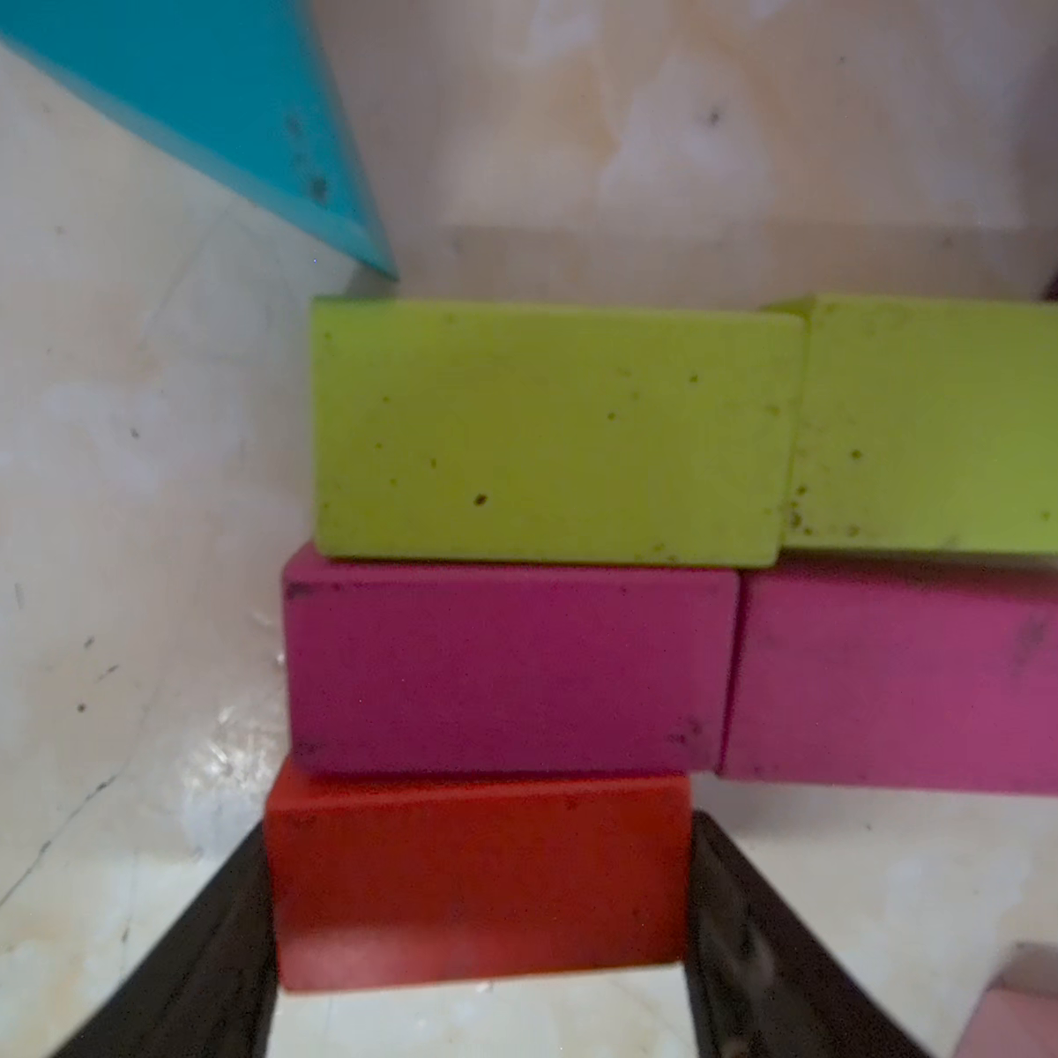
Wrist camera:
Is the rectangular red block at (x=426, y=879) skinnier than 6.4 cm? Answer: yep
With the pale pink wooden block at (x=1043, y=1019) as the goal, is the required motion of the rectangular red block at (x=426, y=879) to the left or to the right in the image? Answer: right
